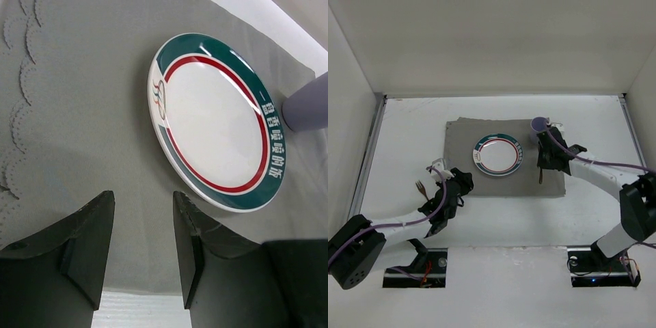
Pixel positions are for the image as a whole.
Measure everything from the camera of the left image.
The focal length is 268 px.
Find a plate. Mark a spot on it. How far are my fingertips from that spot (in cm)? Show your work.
Where the fingertips would meet: pixel (147, 196), depth ≈ 14.9 cm
Plate: pixel (217, 123), depth ≈ 29.7 cm
Forward = object depth − fingertip depth = 29.7 − 14.9 = 14.8 cm
Right of the fingertips ≈ 7.3 cm
Down from the fingertips ≈ -6.6 cm
Total distance = √(forward² + right² + down²) = √(14.8² + 7.3² + (-6.6)²) = 17.8 cm
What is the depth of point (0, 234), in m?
0.156
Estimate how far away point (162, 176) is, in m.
0.239
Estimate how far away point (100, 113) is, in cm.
21.9
